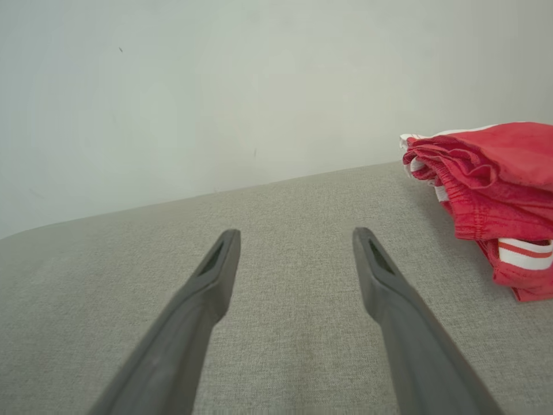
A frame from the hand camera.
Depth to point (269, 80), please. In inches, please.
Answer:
21.9
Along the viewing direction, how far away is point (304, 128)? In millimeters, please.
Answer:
586
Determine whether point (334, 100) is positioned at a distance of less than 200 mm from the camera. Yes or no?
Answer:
no
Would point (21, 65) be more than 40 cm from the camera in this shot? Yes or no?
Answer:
yes
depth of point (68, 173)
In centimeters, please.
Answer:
71.0
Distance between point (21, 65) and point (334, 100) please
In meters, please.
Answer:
0.626
